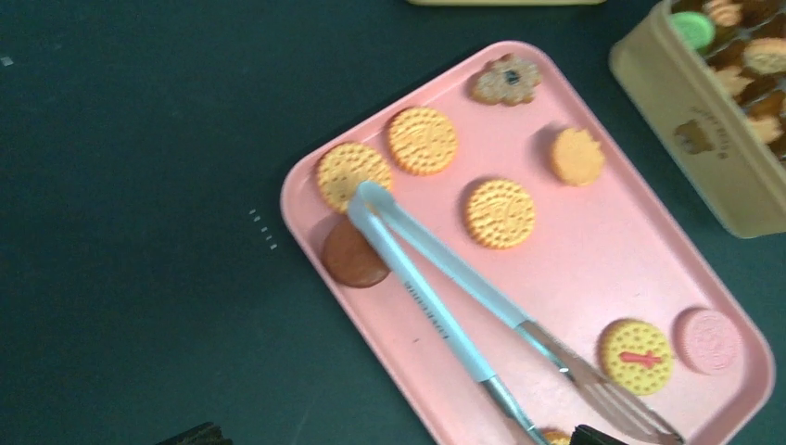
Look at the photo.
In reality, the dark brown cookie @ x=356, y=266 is 2.8 centimeters wide.
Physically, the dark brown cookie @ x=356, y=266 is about 4.0 centimeters in length.
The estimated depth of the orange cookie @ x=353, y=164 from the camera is 26.1 centimeters.
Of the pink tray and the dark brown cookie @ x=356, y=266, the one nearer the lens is the dark brown cookie.
